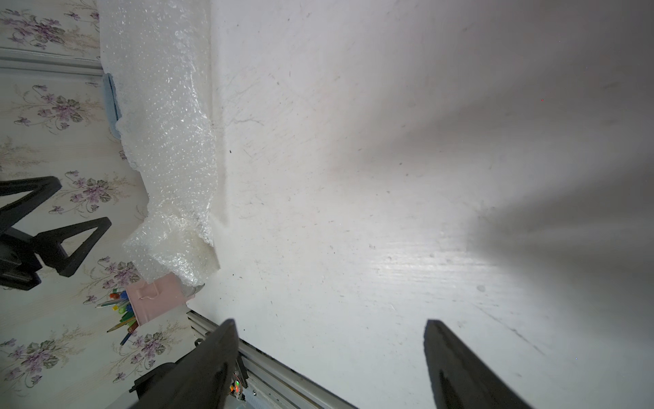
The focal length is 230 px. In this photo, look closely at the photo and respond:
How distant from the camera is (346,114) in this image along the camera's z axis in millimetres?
144

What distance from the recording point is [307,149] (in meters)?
0.174

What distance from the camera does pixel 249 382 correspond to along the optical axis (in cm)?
42.3

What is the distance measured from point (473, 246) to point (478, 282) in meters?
0.018

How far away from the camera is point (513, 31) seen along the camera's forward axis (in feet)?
0.284

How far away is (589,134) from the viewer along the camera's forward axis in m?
0.081

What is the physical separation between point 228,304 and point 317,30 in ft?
1.326

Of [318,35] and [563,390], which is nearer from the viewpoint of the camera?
[563,390]

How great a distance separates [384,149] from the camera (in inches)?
5.23

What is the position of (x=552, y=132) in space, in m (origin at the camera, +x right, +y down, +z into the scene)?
(0.085, -0.025, 0.086)

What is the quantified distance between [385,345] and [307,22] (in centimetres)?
21.6

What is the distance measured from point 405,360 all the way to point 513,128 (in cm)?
15.1

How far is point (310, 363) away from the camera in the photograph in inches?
10.11

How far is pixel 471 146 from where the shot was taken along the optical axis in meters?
0.105

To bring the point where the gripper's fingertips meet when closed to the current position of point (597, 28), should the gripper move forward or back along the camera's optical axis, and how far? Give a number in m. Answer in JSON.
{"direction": "back", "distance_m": 0.021}

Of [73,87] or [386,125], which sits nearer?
[386,125]

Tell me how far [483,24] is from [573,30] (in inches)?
1.10

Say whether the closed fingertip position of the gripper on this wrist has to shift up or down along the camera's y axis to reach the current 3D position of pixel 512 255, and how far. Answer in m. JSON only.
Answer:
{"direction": "up", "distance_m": 0.028}

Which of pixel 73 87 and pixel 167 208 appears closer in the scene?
pixel 167 208

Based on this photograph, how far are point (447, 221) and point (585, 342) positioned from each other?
6.9 cm

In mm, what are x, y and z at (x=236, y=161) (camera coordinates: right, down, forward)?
(-100, -43, 251)

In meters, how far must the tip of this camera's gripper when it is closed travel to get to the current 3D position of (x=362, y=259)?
0.076

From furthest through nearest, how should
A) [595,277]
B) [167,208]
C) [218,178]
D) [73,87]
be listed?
[73,87] → [167,208] → [218,178] → [595,277]

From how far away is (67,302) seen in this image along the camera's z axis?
57.4 cm

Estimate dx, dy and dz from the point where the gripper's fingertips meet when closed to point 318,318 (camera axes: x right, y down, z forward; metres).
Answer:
(-0.009, 0.053, 0.127)

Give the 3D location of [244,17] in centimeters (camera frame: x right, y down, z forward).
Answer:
(-6.6, -13.8, 18.3)

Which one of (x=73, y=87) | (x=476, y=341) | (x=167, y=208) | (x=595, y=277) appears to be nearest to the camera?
(x=595, y=277)
